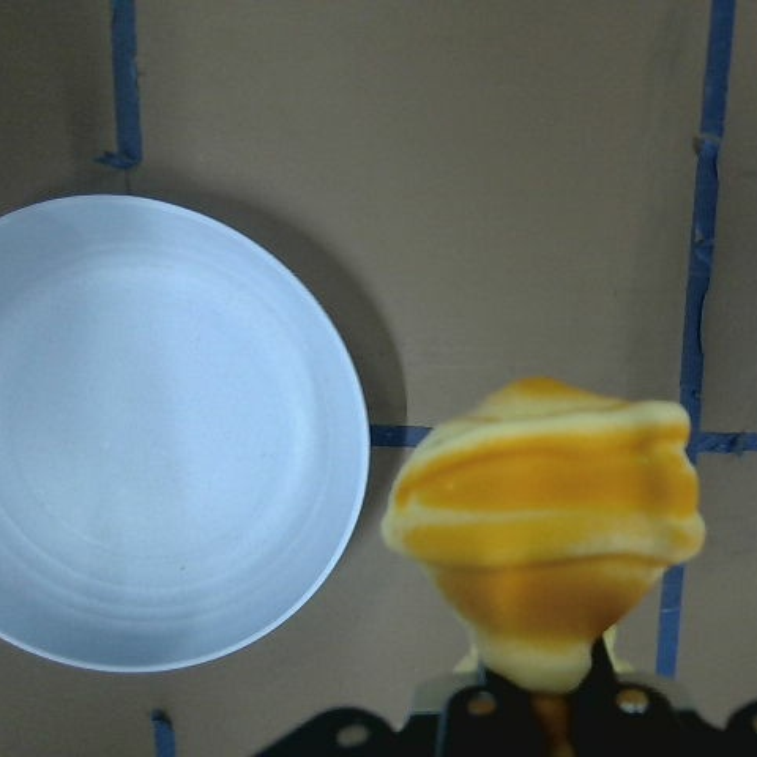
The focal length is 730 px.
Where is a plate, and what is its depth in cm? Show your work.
Location: (171, 426)
Endpoints: (171, 205), (171, 669)
Apparent size = 669 - 205 = 464 px
True size ≈ 20.2 cm
Depth = focal length * true size / apparent size = 730 * 20.2 / 464 = 31.8 cm
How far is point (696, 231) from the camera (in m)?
0.318
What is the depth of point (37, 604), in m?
0.325
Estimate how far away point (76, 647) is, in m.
0.323
